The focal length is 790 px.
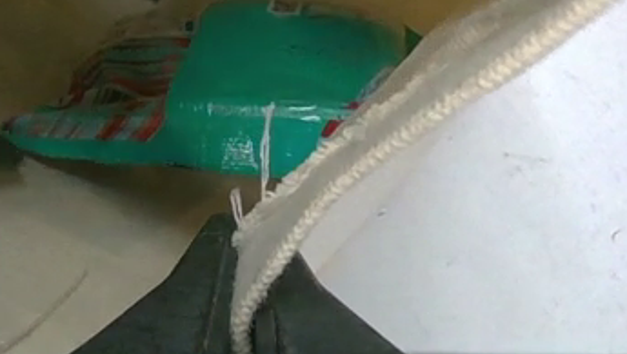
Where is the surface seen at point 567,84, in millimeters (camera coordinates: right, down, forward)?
(125, -46, 397)

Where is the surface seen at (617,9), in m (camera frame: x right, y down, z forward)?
(0.154, -0.086, 0.409)

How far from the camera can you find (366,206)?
1.157 ft

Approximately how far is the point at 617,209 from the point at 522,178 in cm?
5.0

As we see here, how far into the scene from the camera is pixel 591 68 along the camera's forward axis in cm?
40.1

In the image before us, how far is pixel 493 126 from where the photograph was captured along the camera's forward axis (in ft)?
1.264

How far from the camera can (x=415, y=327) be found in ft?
1.195

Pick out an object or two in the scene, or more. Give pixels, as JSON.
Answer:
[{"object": "teal packet", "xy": [257, 106]}]

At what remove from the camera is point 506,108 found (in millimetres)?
388

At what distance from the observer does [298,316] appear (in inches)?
3.67

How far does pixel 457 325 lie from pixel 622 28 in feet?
0.573

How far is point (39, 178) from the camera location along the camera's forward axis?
287 mm

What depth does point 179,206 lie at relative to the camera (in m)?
0.298

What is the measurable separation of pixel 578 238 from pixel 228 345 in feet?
1.077

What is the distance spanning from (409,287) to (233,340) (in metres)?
0.282
